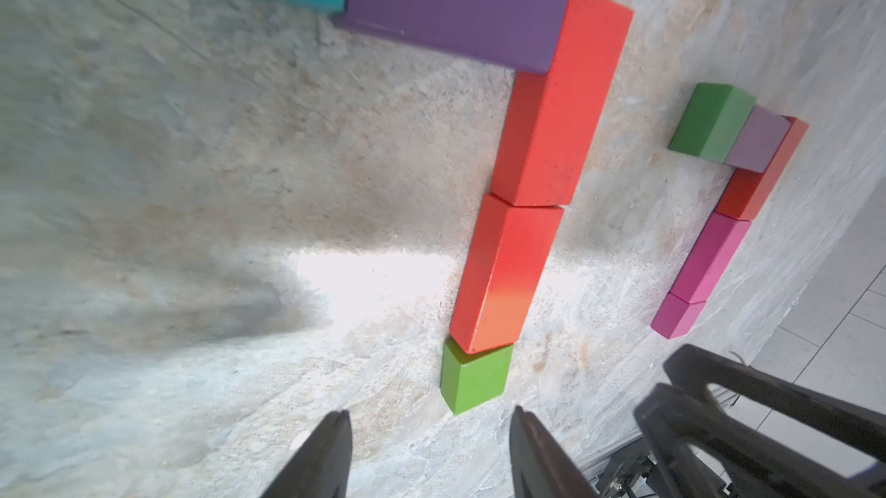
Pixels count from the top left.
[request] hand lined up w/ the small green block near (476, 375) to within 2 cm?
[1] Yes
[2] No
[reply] 2
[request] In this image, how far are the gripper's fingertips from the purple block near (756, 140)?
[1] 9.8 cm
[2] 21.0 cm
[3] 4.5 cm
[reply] 2
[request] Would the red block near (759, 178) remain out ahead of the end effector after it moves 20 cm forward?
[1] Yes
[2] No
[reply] 2
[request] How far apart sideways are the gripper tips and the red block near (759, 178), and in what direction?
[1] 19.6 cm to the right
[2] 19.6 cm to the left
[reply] 1
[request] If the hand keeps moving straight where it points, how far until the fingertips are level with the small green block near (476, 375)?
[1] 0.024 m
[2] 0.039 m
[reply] 2
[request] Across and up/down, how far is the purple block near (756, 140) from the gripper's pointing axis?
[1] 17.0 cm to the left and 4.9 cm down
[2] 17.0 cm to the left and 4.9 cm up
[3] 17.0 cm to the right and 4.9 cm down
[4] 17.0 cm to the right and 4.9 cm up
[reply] 4
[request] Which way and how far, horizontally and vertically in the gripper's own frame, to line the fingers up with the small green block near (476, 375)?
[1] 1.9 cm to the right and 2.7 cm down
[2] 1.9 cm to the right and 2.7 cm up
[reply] 1
